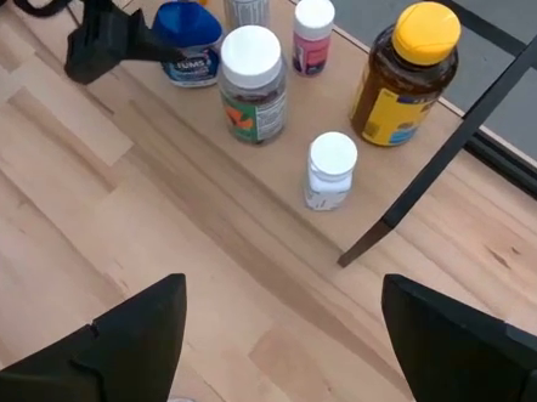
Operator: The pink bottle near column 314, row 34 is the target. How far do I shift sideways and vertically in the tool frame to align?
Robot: 0.049 m to the right and 0.090 m up
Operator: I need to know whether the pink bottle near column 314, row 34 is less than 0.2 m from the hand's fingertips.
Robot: no
